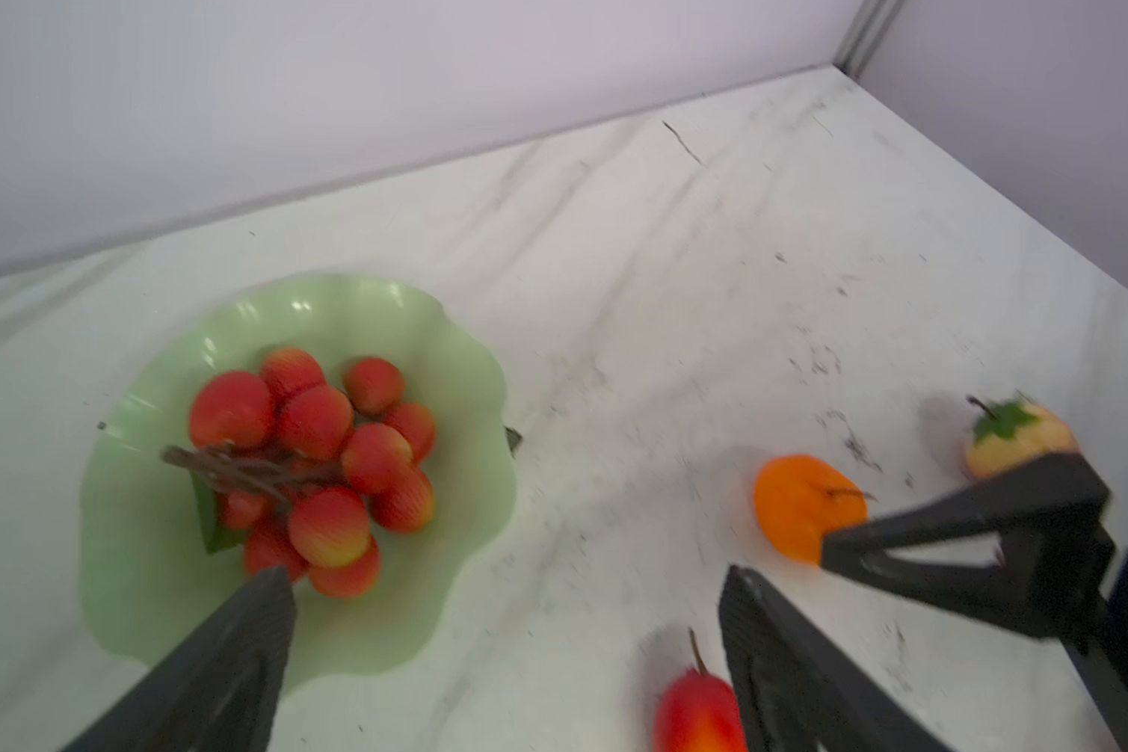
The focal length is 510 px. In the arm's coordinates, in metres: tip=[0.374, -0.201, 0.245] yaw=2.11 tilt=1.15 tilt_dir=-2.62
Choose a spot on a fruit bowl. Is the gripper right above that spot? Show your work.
Fruit bowl: pixel (152, 582)
Going straight down, the gripper lands at: (492, 699)
Gap right in the image ≈ -0.173 m
Gap up in the image ≈ 0.043 m
Image right, in the arm's axes = (cos(yaw), sin(yaw)) = (cos(2.11), sin(2.11)) = (-0.513, 0.858)
Image up, in the arm's axes = (-sin(yaw), cos(yaw)) = (-0.858, -0.513)
Move = gap right × image right + gap up × image up = -0.173 × (-0.513, 0.858) + 0.043 × (-0.858, -0.513) = (0.052, -0.170) m
Goal = tip + move = (0.374, -0.201) + (0.052, -0.170) = (0.426, -0.371) m
Distance to move = √(0.052² + (-0.170)²) = 0.178 m
Lined up (within 0.02 m)? 0.178 ≥ 0.02, so no
